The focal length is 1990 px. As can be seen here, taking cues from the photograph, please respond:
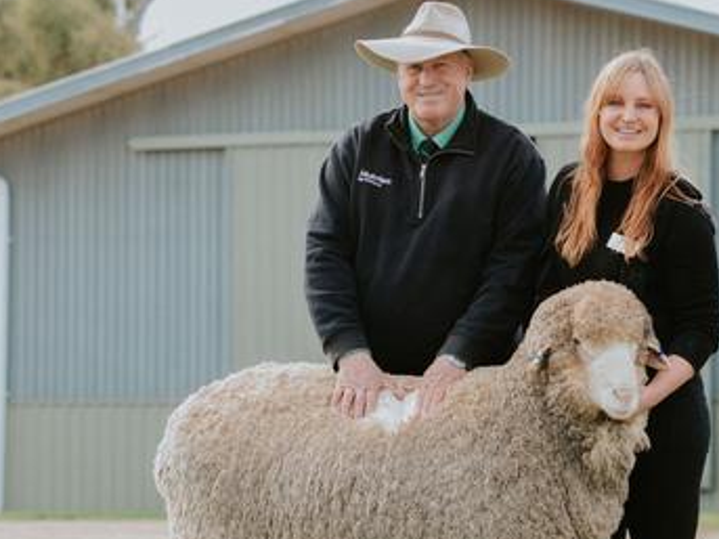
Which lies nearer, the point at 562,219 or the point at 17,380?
the point at 562,219

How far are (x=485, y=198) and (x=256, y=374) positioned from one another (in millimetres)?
806

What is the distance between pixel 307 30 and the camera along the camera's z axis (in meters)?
18.4

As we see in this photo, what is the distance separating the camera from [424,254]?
5495 millimetres

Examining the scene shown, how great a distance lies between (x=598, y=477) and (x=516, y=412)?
274 mm

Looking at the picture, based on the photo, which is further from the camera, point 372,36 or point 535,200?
point 372,36

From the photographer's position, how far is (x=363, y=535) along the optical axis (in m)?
5.14

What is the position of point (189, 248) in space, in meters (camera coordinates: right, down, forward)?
(-1.57, -0.19, 18.52)

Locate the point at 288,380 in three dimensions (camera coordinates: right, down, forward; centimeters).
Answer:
(-20, 31, 551)

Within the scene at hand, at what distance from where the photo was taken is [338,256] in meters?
5.62

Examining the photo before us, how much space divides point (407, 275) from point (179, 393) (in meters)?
13.1

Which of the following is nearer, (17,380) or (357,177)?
(357,177)

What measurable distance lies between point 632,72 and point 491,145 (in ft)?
1.45

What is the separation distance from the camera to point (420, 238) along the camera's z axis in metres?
5.50

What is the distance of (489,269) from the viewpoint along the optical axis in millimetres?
5477

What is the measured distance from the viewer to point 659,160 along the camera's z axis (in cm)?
545

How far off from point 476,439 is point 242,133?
1356 centimetres

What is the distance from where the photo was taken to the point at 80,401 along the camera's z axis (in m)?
18.6

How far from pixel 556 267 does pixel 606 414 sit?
1.97ft

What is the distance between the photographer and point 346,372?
5.39 m

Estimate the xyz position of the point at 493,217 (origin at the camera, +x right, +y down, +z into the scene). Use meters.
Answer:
(0.37, -0.15, 5.52)
